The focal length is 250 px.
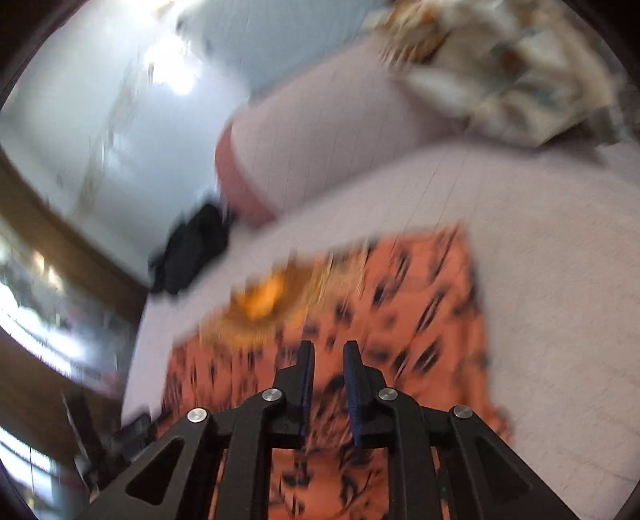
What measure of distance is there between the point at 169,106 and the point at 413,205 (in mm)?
826

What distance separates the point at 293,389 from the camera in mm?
84

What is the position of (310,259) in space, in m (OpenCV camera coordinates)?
(-0.014, -0.024, 0.273)

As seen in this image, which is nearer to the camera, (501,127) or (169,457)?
(169,457)

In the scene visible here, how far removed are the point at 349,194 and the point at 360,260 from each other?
0.453 ft

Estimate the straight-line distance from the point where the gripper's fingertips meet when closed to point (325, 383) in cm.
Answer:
5.6

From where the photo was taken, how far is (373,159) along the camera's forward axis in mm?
386

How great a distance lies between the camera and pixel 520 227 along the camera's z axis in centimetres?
15.6

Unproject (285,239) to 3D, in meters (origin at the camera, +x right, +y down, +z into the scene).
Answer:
(-0.051, -0.056, 0.330)

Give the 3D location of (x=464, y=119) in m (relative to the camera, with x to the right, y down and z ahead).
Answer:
(0.176, -0.201, 0.217)

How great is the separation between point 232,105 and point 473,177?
68.5 centimetres

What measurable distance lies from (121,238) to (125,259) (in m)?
0.113

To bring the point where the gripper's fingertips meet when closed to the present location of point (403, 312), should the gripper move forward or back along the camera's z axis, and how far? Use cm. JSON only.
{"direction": "forward", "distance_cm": 4.5}

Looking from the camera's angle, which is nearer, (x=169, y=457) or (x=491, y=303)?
(x=169, y=457)

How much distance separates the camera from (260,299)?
0.274 m

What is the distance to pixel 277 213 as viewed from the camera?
1.512ft

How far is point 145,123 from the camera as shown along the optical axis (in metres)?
0.557

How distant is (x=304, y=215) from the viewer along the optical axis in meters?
0.346

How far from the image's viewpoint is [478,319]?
14.0 cm

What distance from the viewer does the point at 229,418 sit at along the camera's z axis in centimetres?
6.8

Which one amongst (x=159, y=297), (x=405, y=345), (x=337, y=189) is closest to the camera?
(x=405, y=345)

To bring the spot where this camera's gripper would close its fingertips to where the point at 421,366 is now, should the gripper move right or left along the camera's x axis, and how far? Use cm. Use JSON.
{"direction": "right", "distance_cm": 6.3}

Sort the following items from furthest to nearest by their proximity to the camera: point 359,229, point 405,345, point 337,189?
1. point 337,189
2. point 359,229
3. point 405,345

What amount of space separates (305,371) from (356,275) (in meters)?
0.139

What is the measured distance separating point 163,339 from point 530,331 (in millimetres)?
488

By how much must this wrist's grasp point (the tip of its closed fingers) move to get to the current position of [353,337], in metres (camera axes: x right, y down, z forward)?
(0.022, 0.007, 0.054)

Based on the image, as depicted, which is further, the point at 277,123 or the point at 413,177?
the point at 277,123
